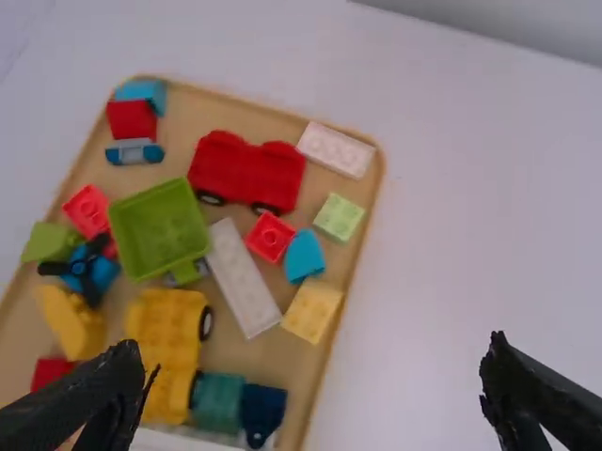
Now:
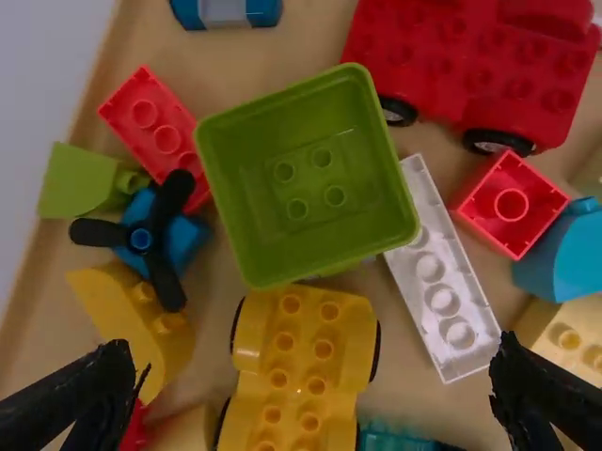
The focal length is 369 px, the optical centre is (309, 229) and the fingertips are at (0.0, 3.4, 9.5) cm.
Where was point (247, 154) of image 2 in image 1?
[136, 221]
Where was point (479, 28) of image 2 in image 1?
[247, 158]
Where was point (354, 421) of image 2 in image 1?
[194, 365]
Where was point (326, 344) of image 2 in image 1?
[177, 319]
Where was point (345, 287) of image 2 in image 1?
[190, 289]
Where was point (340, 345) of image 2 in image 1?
[184, 318]
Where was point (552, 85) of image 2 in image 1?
[283, 180]
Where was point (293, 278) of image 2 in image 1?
[149, 272]
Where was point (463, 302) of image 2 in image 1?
[255, 292]
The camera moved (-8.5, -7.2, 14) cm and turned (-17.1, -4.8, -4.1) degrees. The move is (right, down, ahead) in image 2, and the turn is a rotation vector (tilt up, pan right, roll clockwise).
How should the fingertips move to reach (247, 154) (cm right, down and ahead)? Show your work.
In image 1: (136, 221)
Lens distortion: small
With the camera's turn undone = (136, 221) rotated by (17.1, 4.8, 4.1) degrees = (169, 97)
Disparity in x = 169 - 247 = -78 px
Pixels from centre = 169 - 309 = -140 px
Depth = (focal length * move right - pixels from centre * move ahead) / disparity = (369 * (-8.5) - (-140) * 14) / (-78) = (-3136.5 - (-1960)) / (-78) = -1176.5 / (-78) = 15.1 cm
Right of the camera = (x - centre x) * depth / focal length = (247 - 309) * 15.1 / 369 = -2.5 cm
Down from the camera = (y - centre y) * depth / focal length = (154 - 229) * 15.1 / 369 = -3.1 cm
Offset = (right, down, depth) - fingertips = (-2.5, -3.1, 15.1) - (0.0, 3.4, 9.5) = (-2.5, -6.5, 5.6) cm
Between the fingers? no
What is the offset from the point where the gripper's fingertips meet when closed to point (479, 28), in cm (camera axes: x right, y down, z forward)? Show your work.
In image 1: (247, 158)
Lens distortion: small
With the camera's turn undone = (247, 158) rotated by (17.1, 4.8, 4.1) degrees = (283, 31)
Disparity in x = 283 - 479 = -196 px
Pixels from centre = 283 - 309 = -26 px
Depth = (focal length * move right - pixels from centre * move ahead) / disparity = (369 * (-8.5) - (-26) * 14) / (-196) = (-3136.5 - (-364)) / (-196) = -2772.5 / (-196) = 14.1 cm
Right of the camera = (x - centre x) * depth / focal length = (479 - 309) * 14.1 / 369 = 6.5 cm
Down from the camera = (y - centre y) * depth / focal length = (28 - 229) * 14.1 / 369 = -7.7 cm
Offset = (right, down, depth) - fingertips = (6.5, -7.7, 14.1) - (0.0, 3.4, 9.5) = (6.5, -11.1, 4.6) cm
Between the fingers? no
